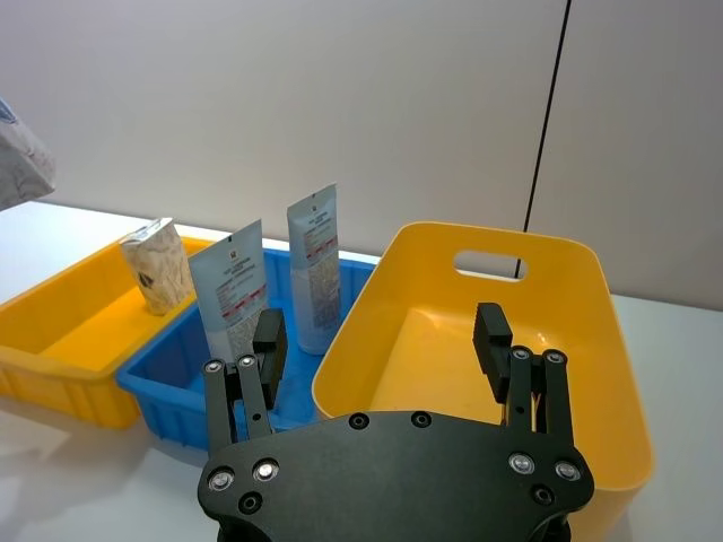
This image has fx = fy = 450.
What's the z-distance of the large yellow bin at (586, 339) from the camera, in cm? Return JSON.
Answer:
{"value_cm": 38.4}
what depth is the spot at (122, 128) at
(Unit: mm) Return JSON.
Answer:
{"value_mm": 675}
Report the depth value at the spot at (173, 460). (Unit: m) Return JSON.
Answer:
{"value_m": 0.360}
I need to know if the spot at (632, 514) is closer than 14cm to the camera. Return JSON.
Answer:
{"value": false}
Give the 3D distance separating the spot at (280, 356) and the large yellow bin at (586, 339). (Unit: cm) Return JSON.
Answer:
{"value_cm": 31.9}
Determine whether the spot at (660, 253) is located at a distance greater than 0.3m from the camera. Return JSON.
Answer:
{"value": true}
